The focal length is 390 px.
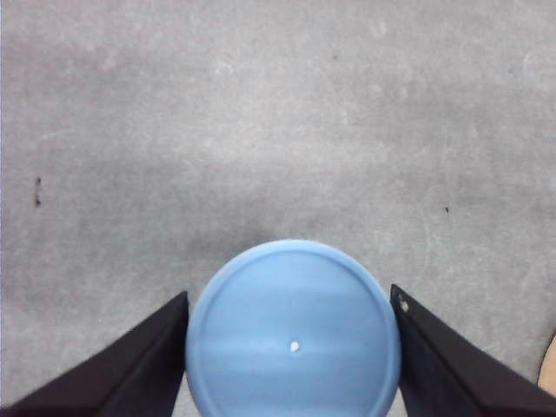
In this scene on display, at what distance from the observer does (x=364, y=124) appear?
0.26 metres

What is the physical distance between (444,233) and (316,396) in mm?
177

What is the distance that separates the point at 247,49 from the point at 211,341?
20.5 cm

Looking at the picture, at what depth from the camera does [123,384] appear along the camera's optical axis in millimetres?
81

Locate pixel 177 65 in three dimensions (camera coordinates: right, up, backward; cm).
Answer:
(-6.8, 8.7, -24.1)

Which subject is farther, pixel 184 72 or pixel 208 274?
pixel 184 72

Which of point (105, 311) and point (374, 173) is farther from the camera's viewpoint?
point (374, 173)

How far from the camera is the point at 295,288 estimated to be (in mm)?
104

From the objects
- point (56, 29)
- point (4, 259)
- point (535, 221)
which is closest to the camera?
point (4, 259)

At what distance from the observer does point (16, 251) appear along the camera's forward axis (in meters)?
0.20

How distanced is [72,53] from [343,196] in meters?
0.18

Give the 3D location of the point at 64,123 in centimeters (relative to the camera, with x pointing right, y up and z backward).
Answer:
(-12.4, 4.7, -22.0)

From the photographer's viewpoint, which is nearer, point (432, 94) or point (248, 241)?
point (248, 241)

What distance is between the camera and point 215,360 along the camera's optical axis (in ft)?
0.32

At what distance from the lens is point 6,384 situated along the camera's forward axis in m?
0.18

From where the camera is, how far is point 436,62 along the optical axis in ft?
0.91

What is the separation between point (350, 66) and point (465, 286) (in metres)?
0.16

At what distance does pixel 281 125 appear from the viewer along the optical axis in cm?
24.4

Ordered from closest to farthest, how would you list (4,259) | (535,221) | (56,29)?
(4,259), (56,29), (535,221)

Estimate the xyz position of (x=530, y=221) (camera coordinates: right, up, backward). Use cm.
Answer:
(15.8, -0.9, -26.0)

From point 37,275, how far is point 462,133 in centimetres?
26.6

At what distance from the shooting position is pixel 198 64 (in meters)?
0.24

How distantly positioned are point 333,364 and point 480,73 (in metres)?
0.26
